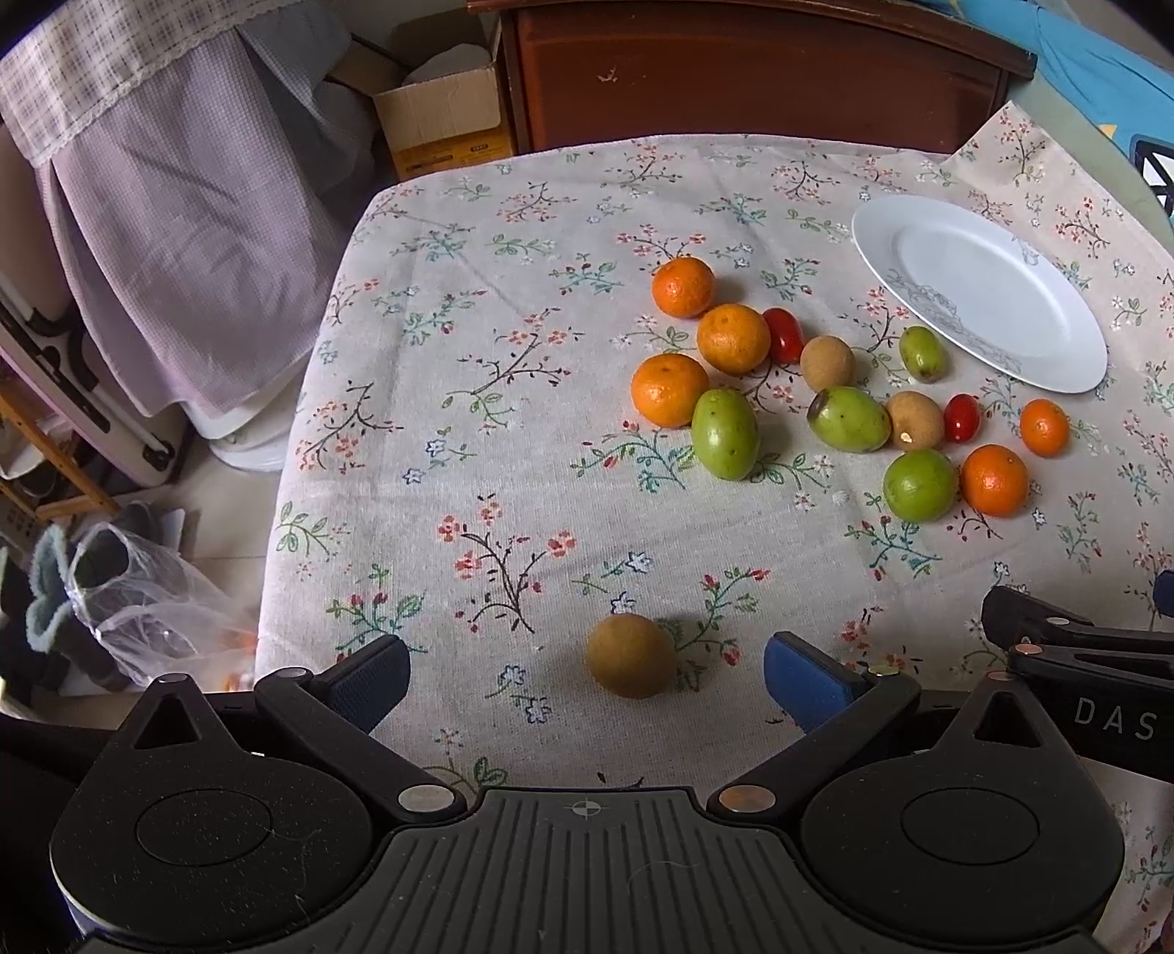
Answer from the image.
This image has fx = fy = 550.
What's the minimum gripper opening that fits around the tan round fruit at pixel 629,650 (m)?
0.029 meters
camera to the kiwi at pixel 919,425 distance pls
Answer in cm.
20.6 centimeters
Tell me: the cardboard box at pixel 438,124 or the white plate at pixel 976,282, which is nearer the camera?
the white plate
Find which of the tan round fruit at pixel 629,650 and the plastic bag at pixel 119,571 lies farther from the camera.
the plastic bag
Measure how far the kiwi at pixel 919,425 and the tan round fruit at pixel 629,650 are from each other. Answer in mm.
159 millimeters
